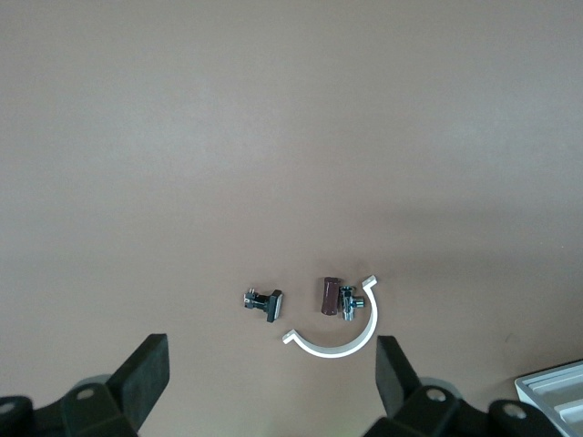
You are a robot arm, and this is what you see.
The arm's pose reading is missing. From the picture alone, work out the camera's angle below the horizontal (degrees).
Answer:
about 81 degrees
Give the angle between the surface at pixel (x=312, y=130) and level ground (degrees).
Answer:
about 0 degrees
